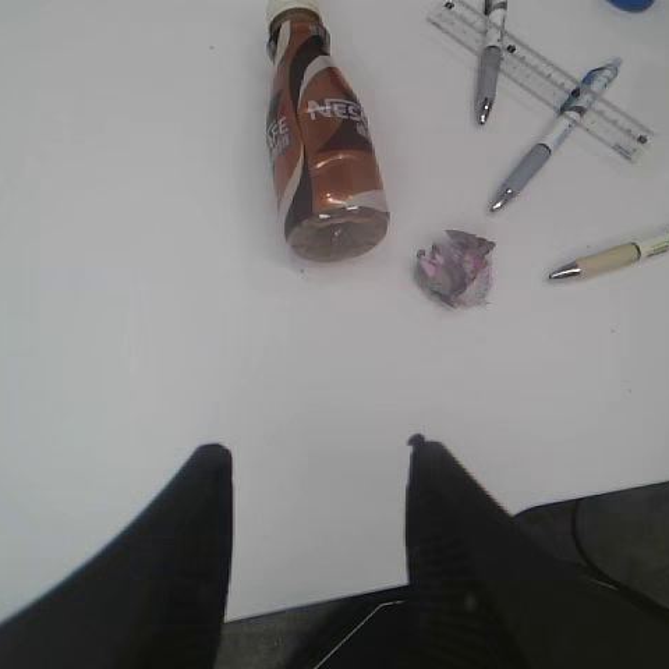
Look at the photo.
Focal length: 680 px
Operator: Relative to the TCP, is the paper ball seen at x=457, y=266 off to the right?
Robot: yes
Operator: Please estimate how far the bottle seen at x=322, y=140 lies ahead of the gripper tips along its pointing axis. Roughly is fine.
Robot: Roughly 26 centimeters.
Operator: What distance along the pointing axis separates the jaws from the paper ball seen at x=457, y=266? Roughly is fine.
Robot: About 26 centimeters along the axis.
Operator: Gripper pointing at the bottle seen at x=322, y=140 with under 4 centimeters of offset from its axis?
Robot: yes
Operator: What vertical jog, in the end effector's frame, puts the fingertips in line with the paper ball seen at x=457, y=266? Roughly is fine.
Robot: The gripper should go 4 centimeters down.
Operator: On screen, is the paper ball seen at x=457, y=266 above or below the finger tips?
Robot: The paper ball seen at x=457, y=266 appears above the finger tips in the frame.
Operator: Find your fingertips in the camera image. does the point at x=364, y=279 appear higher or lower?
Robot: The point at x=364, y=279 is higher in the camera image.
